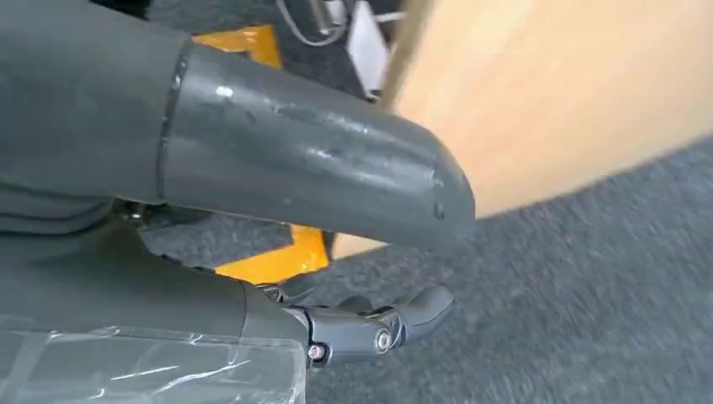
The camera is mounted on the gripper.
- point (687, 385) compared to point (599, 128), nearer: point (599, 128)
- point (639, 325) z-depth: 0.745 metres
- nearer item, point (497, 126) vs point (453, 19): point (453, 19)
